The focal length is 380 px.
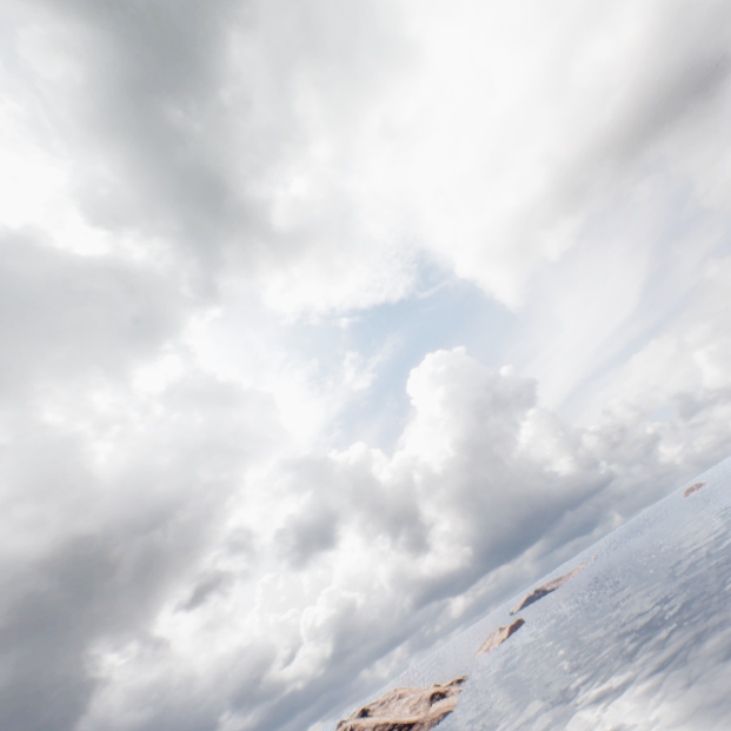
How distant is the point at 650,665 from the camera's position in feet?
172

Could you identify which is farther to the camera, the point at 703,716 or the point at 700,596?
the point at 700,596

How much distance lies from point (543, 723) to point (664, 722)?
2578 centimetres

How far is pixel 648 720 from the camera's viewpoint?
40.7m

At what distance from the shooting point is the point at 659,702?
4260cm

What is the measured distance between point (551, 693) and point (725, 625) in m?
32.4

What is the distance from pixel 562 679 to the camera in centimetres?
6982

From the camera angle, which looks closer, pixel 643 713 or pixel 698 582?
pixel 643 713

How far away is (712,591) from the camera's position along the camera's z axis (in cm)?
6289

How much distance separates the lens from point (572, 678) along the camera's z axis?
66.7 metres

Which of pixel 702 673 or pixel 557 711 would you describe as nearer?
pixel 702 673

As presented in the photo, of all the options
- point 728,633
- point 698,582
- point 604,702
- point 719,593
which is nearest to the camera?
point 728,633

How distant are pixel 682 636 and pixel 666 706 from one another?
752 inches

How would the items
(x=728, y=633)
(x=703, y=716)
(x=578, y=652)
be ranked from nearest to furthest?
1. (x=703, y=716)
2. (x=728, y=633)
3. (x=578, y=652)

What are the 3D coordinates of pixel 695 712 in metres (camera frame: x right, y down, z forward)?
(32.01, 33.56, 37.02)

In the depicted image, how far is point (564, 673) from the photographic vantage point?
71895mm

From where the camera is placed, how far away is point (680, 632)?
56.0 metres

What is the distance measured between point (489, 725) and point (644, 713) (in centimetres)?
4185

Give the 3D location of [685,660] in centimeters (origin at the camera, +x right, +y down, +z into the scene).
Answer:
(3988, 3659, 4737)

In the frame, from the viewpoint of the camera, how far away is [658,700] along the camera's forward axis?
141ft

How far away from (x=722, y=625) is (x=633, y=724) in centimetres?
1995

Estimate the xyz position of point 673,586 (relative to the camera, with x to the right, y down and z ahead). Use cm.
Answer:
(6412, 4568, 7885)

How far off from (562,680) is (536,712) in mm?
9765
